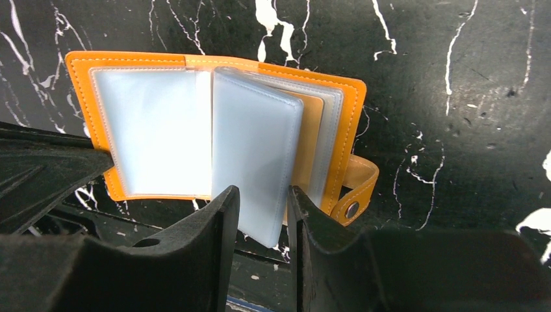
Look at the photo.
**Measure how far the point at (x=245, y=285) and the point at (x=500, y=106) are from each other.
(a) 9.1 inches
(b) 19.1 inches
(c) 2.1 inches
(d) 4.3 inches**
a

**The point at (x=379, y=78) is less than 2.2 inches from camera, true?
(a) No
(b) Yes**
a

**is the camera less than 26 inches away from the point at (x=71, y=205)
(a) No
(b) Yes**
b

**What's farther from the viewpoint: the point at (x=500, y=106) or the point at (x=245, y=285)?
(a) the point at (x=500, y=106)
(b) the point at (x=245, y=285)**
b

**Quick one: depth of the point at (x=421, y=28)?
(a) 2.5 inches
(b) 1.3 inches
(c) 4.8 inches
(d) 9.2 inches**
c

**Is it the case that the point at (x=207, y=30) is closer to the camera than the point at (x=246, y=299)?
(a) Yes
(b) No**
a

